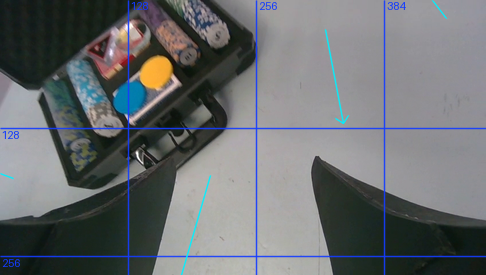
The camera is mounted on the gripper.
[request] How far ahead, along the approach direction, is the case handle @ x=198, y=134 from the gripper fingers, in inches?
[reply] 5.6 in
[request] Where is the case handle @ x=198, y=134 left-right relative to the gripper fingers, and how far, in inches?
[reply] Left: 2.5 in
